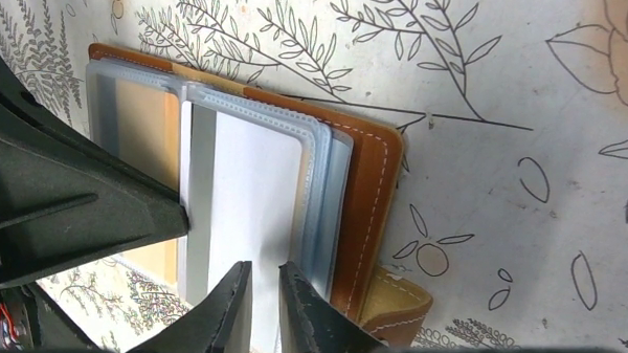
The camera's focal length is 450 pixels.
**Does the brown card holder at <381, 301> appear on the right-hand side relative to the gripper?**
yes

